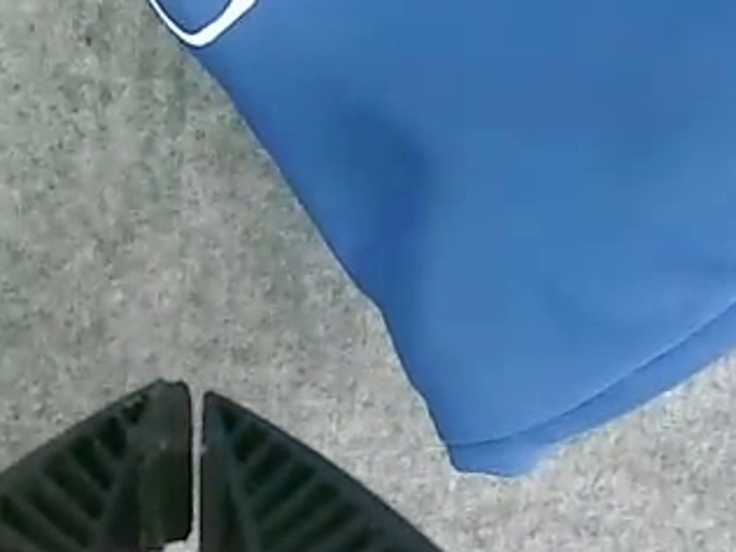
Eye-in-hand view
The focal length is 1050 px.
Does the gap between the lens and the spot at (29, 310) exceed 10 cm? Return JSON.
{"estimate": true}
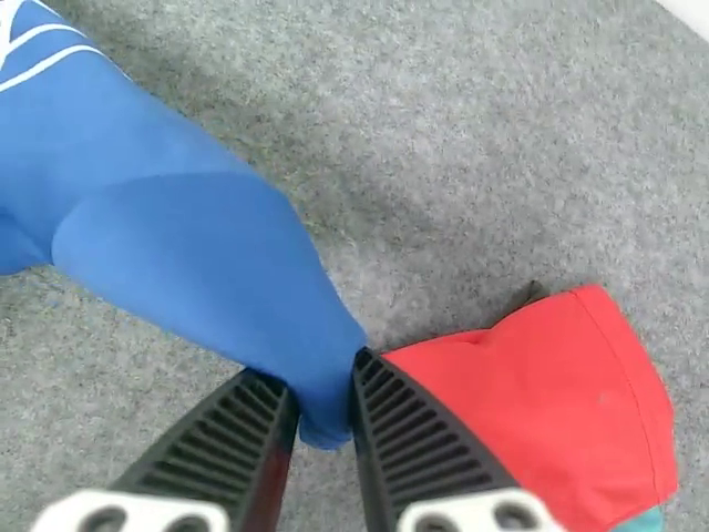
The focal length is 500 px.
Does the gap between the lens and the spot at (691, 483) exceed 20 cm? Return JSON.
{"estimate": true}
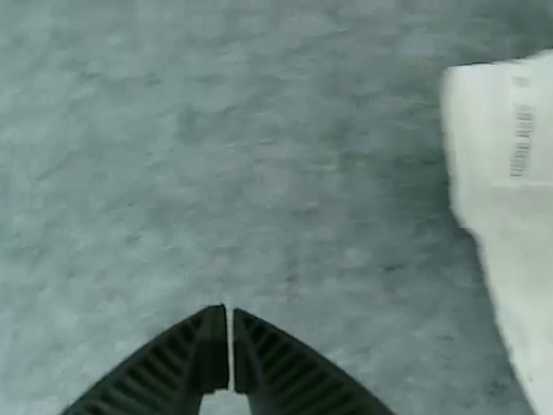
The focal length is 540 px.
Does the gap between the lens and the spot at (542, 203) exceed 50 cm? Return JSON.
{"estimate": false}
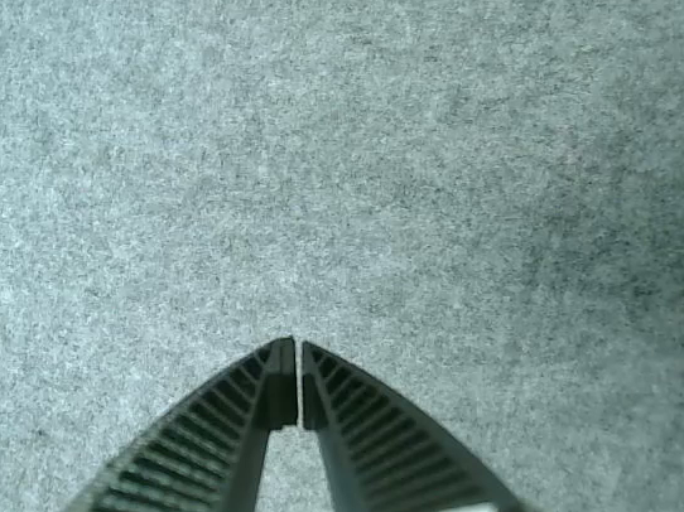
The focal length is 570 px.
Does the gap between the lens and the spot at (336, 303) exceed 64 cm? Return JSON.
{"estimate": false}
